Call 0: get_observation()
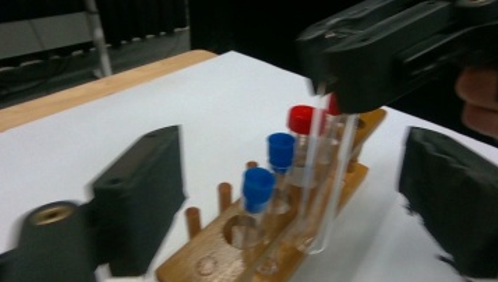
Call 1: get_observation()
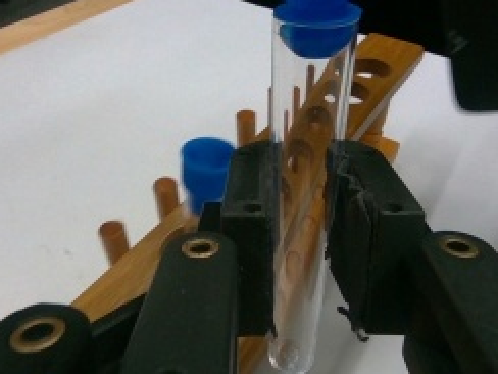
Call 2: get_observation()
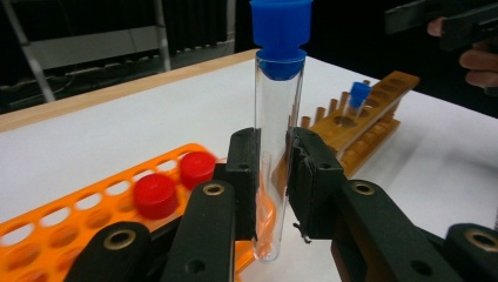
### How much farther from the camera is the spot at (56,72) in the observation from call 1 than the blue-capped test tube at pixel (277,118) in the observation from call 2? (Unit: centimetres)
32.2 centimeters.

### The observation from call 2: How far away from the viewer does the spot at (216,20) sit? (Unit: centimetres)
253.5 centimeters.

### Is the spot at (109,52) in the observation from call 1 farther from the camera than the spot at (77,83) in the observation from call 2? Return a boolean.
False

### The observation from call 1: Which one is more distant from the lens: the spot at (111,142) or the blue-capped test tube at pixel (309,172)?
The spot at (111,142).

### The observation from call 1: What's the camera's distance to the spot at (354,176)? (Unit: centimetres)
8.5 centimeters.

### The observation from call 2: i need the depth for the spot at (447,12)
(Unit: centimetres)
25.7 centimeters.

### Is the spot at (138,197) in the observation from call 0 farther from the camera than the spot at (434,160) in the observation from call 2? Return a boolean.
False

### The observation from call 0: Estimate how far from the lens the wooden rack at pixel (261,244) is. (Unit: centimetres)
16.2 centimeters.

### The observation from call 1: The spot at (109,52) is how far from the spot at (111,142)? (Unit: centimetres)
14.4 centimeters.

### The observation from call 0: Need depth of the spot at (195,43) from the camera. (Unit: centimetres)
159.3 centimeters.

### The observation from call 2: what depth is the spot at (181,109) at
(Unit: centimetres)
41.1 centimeters.

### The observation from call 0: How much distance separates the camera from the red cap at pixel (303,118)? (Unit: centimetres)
18.0 centimeters.

